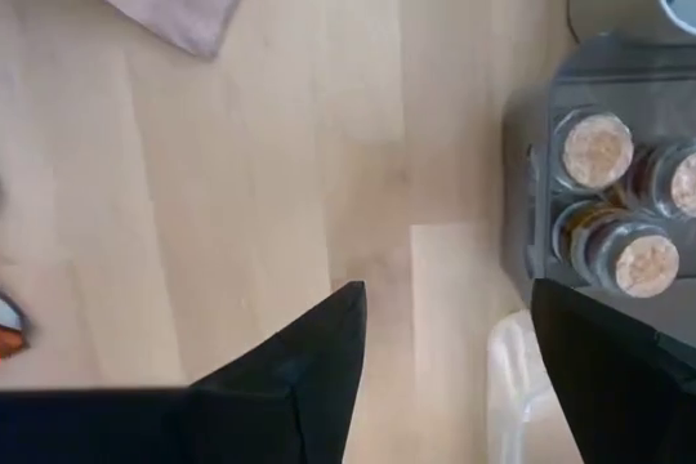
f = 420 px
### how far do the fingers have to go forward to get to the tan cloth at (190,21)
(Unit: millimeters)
139 millimeters in the pointing direction.

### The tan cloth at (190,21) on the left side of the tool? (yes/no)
yes

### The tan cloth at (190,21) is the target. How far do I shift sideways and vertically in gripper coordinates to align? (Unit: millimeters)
The gripper should go 121 millimeters left and 81 millimeters up.

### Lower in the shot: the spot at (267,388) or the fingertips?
In the shot, the spot at (267,388) appears lower than the fingertips.

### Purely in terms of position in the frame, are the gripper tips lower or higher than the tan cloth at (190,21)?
In the frame, the gripper tips appear lower than the tan cloth at (190,21).

